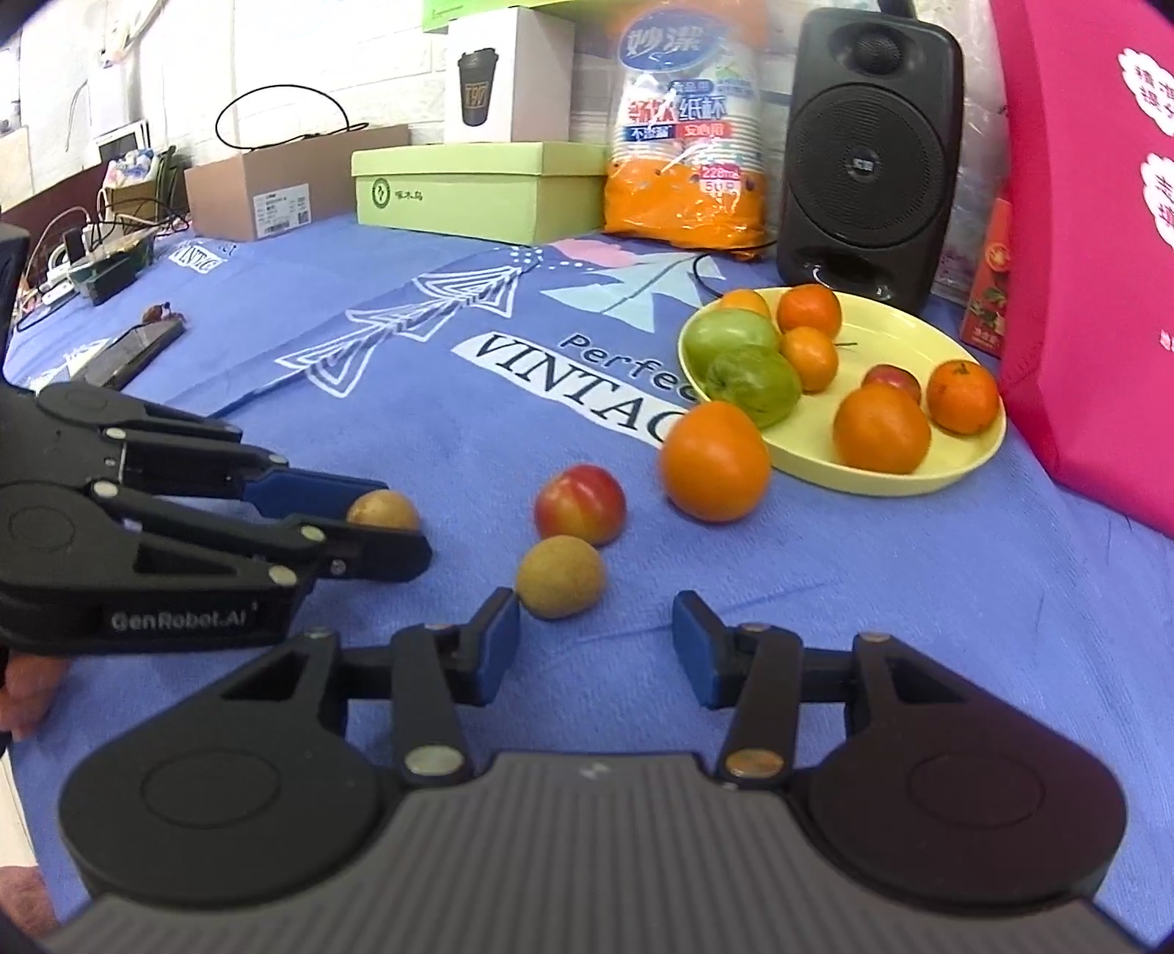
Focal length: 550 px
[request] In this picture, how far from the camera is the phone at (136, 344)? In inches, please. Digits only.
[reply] 12.2
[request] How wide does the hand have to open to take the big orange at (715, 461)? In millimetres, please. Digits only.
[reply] 41
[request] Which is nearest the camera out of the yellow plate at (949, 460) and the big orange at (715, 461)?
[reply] big orange
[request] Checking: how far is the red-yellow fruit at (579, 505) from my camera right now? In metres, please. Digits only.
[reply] 0.181
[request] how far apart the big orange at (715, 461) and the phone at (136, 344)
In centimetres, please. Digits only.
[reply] 43.3
